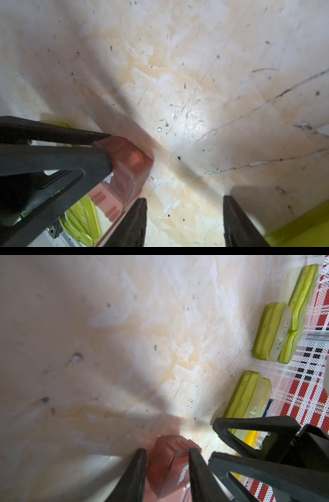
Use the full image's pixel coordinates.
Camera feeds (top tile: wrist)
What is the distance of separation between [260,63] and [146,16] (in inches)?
2.69

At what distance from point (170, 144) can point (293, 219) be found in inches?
3.09

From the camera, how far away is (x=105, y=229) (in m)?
0.194

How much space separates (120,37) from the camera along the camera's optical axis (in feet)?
0.363

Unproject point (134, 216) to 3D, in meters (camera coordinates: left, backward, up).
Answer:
(0.014, -0.086, -0.044)

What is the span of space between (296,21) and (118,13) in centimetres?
9.9

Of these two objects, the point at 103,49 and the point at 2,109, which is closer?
the point at 103,49

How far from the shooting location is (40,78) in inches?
7.19

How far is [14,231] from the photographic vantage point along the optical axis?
0.095 meters

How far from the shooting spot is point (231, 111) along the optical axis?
0.082 m

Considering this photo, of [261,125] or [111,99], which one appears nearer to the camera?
[261,125]

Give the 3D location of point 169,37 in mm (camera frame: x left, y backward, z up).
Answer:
(-4, -91, 45)

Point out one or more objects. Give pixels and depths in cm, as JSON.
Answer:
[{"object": "brown pillbox", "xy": [130, 166], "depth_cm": 11.2}]

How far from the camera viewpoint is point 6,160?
8.6 cm

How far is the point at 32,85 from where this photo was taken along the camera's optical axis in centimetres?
19.7

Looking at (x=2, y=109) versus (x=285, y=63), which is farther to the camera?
(x=2, y=109)

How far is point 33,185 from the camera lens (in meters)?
0.133
